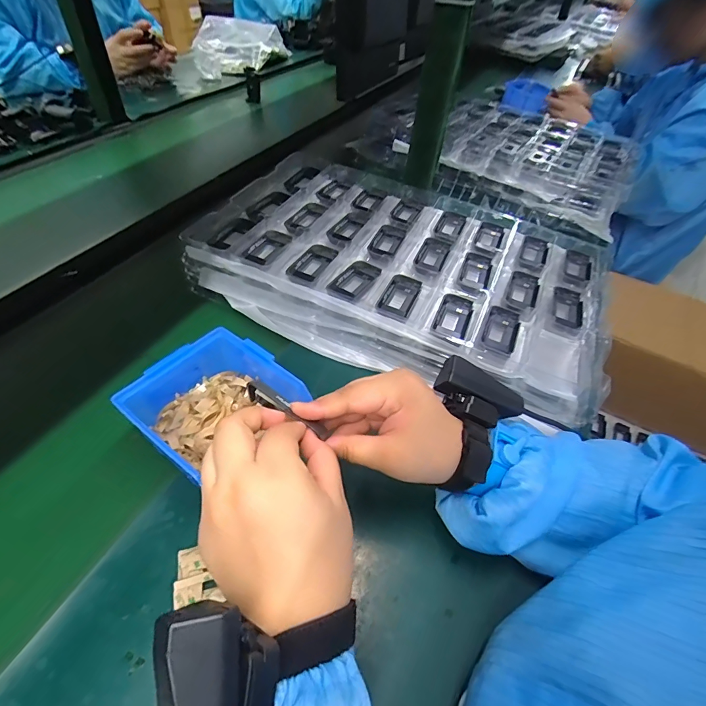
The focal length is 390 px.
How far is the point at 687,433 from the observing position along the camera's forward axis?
84.2cm

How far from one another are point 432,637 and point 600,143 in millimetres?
927

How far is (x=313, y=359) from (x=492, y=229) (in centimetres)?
32.5

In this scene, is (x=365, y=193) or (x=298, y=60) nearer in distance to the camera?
(x=365, y=193)

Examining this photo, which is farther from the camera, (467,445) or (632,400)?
(632,400)

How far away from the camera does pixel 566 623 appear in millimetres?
238

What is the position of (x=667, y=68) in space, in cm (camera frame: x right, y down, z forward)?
(67.8, -61.3, 84.4)

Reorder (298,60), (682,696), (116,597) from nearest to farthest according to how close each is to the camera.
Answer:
(682,696) < (116,597) < (298,60)

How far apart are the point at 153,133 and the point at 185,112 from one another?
4.88 inches

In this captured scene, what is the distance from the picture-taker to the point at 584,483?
0.312m

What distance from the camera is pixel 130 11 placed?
112.3cm

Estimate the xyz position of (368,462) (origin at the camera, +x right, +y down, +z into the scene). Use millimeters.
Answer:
(12, 81, 288)

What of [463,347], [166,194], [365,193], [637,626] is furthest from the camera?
[166,194]

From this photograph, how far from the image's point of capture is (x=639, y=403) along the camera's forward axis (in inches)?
34.13

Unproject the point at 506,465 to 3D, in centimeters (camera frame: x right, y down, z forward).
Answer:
(11.7, 8.5, 29.6)

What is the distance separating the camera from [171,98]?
1.157m

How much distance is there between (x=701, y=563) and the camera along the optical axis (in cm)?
22.2

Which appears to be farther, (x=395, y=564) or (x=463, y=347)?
(x=463, y=347)

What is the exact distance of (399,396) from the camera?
280 millimetres

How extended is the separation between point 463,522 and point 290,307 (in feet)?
0.989

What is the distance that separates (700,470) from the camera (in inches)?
12.49

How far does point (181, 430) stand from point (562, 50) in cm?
192.8

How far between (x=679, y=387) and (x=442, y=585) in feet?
2.561
